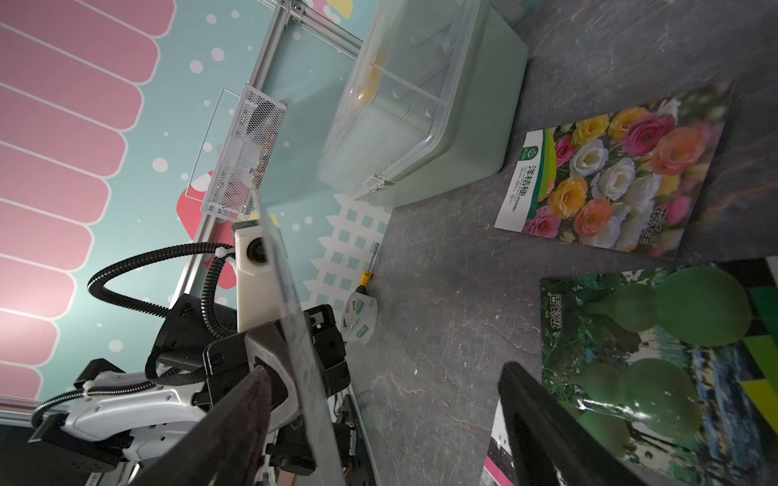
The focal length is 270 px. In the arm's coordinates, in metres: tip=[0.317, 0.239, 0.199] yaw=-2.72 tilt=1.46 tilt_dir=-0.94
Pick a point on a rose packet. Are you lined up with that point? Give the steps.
Rose packet: pixel (609, 174)
Where the gripper would land if it went straight down: (684, 465)
Gap right in the image ≈ 0.078 m, after correcting for the viewing angle (in raw pixels, the point is left of the landing spot)
Gap up in the image ≈ 0.174 m
Image right, in the arm's axes = (cos(yaw), sin(yaw)) = (cos(-2.72), sin(-2.72)) = (-0.912, -0.409)
Image up, in the arm's axes = (-sin(yaw), cos(yaw)) = (0.409, -0.912)
Move = gap right × image right + gap up × image up = 0.078 × (-0.912, -0.409) + 0.174 × (0.409, -0.912) = (0.000, -0.191) m
Target = tip + move = (0.317, 0.239) + (0.000, -0.191) = (0.317, 0.048) m
Distance to move = √(0.000² + (-0.191)²) = 0.191 m
Lined up (within 0.02 m)? 0.191 ≥ 0.02, so no
